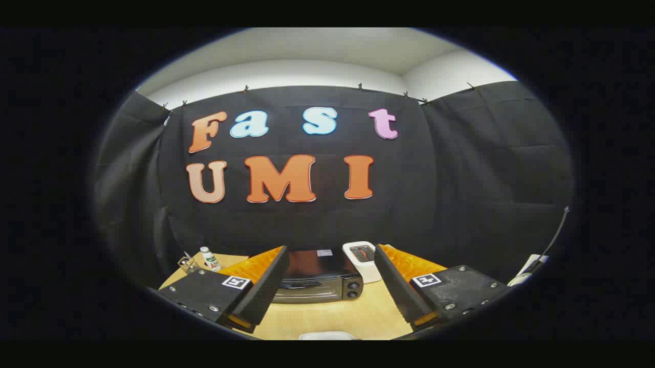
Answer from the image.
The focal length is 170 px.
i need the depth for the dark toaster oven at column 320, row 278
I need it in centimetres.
44.6
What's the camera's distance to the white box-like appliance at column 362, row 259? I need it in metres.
0.605
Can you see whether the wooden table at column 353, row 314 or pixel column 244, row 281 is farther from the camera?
wooden table at column 353, row 314
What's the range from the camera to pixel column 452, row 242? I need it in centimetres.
90.2
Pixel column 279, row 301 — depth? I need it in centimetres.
43.4
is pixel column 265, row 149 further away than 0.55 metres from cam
yes
